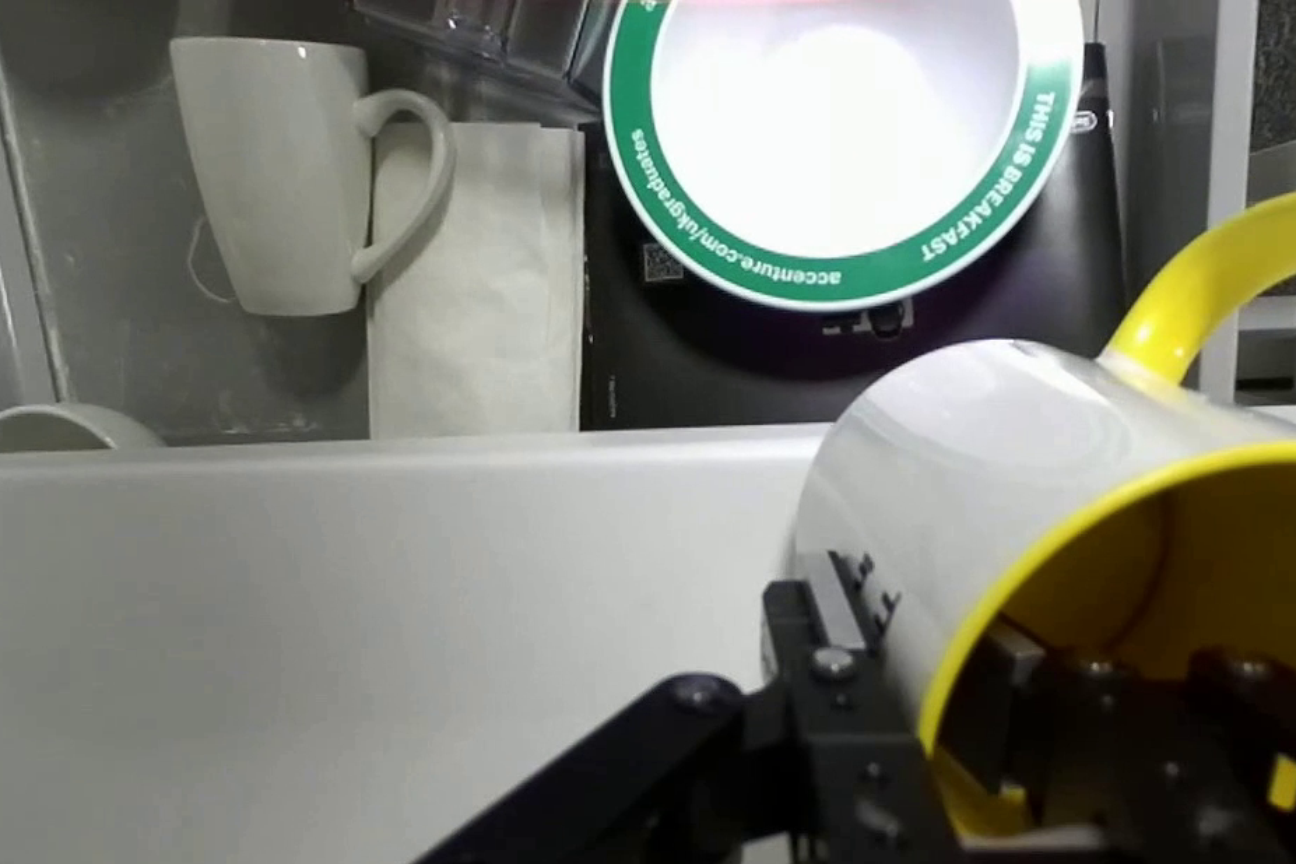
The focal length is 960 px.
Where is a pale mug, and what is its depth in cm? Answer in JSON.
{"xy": [269, 181], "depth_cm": 36.8}
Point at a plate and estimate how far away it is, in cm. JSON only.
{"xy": [810, 270], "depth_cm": 33.9}
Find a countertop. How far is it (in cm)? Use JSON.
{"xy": [220, 713], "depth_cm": 26.2}
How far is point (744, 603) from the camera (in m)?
0.23
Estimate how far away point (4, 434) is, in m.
0.42
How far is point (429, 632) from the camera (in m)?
0.25
